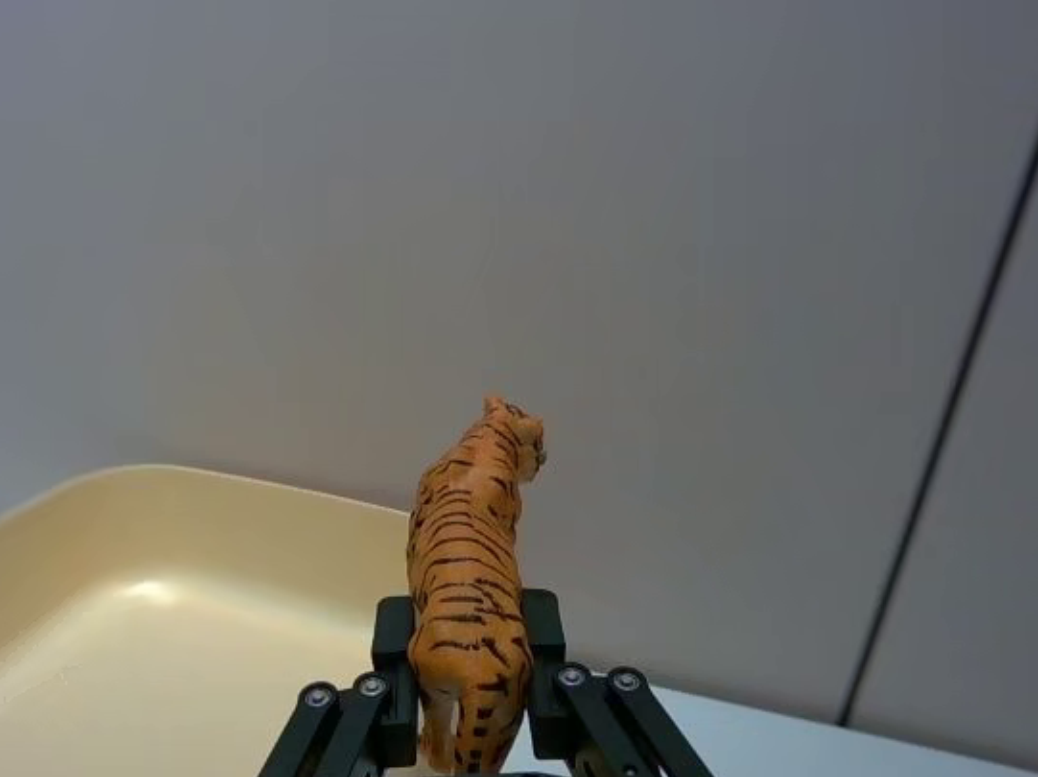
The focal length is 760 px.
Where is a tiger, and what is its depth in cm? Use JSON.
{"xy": [469, 553], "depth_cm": 16.6}
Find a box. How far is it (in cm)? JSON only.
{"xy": [125, 553], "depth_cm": 45.9}
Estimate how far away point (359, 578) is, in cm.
42.9
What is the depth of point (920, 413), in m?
0.323
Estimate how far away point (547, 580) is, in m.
0.414
